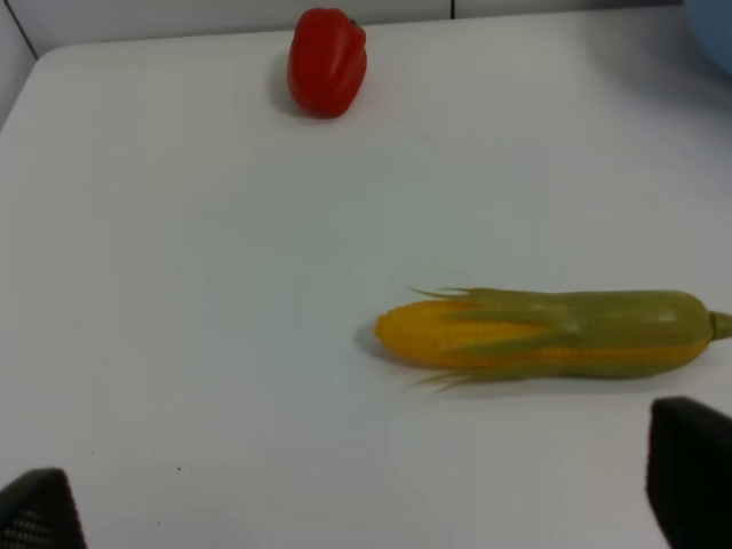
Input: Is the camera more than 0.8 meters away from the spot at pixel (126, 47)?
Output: No.
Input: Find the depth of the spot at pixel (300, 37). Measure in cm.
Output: 47.4 centimeters.
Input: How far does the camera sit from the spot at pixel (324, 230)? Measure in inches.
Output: 16.4 inches.
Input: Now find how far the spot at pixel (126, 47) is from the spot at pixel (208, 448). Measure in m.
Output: 0.368 meters.
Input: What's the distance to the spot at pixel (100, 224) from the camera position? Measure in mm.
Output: 431 millimeters.
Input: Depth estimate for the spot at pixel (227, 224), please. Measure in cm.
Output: 42.4 centimeters.
